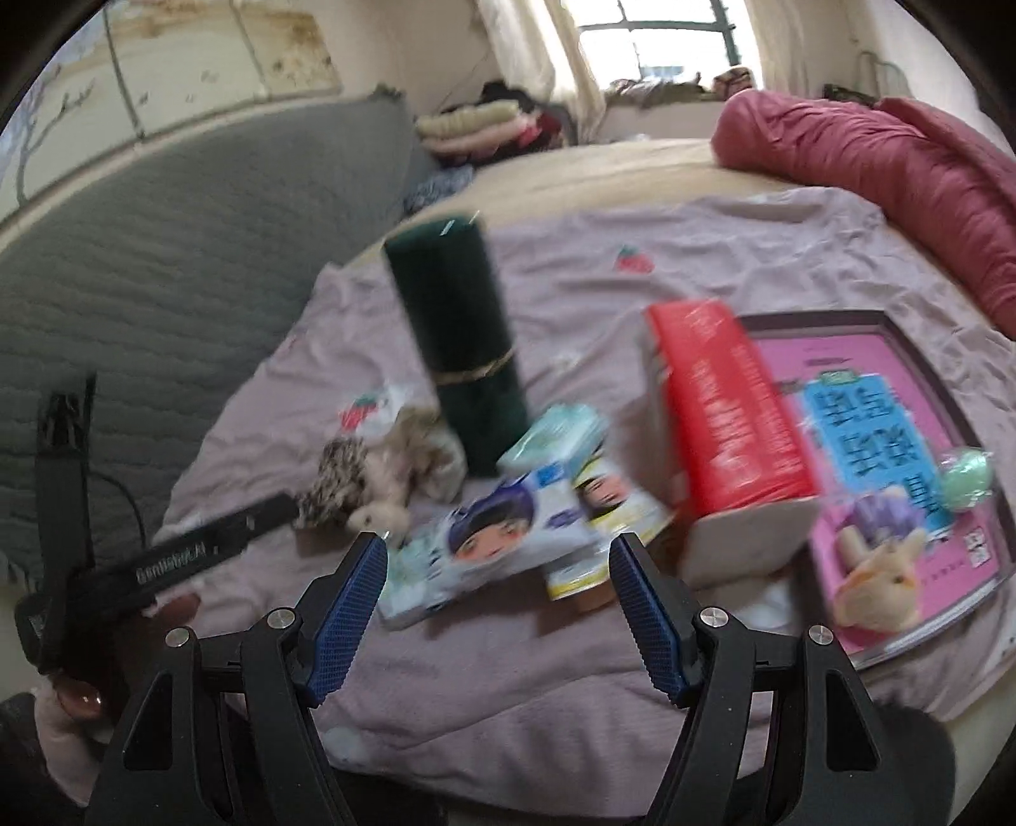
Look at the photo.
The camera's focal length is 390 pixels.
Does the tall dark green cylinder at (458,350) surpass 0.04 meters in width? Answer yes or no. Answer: yes
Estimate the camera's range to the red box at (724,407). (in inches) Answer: roughly 7.3 inches
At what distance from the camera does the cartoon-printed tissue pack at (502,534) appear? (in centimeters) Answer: roughly 20.9 centimeters
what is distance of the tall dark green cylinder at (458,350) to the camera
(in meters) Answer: roughly 0.250 meters
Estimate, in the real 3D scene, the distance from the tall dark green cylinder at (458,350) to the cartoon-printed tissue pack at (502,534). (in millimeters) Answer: roughly 120 millimeters
